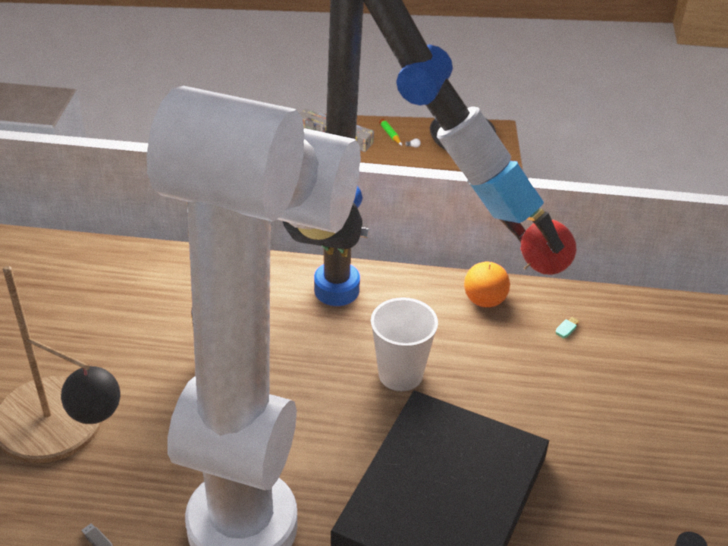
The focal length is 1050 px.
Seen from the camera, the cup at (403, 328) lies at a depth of 144 cm.
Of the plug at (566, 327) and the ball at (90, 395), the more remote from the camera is the plug.
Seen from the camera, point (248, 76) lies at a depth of 351 cm.
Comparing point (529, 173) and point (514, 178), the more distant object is point (529, 173).
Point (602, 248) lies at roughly 166 cm from the camera.
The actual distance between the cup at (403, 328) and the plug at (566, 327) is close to 25 cm.
